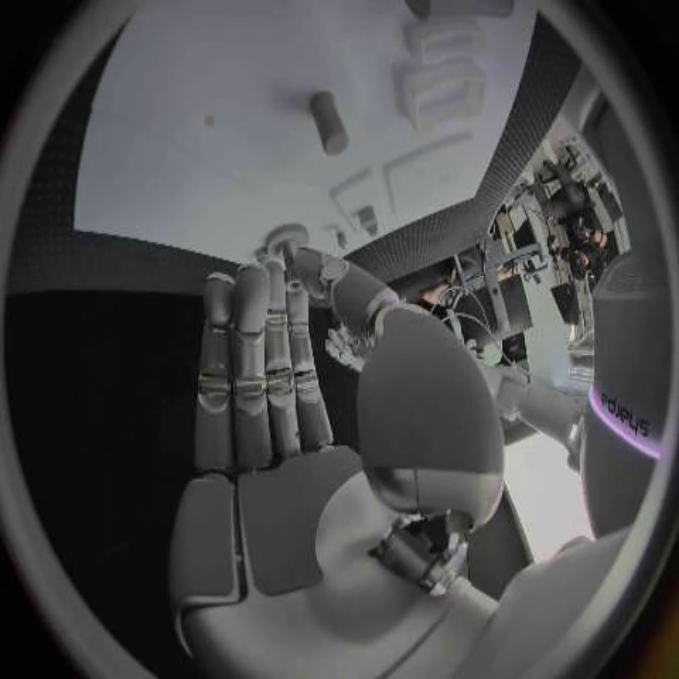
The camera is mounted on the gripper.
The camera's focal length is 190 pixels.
Comparing the board near (x=186, y=170) with the surface at (x=245, y=193), the nearer to the camera is the board near (x=186, y=170).
Of the surface at (x=311, y=238) and the surface at (x=231, y=221), the more distant from the viewpoint is the surface at (x=311, y=238).
The 3D distance between the surface at (x=311, y=238) and the board near (x=186, y=170) comes to 19.7 cm.
Between the surface at (x=253, y=227) and the surface at (x=478, y=198), the one that comes first in depth is the surface at (x=253, y=227).
In terms of distance to the camera, between the surface at (x=197, y=282) and the surface at (x=181, y=225) the larger belongs to the surface at (x=197, y=282).
Measured in 3D, the distance from the surface at (x=253, y=227) to the surface at (x=231, y=221) is 3.1 cm.
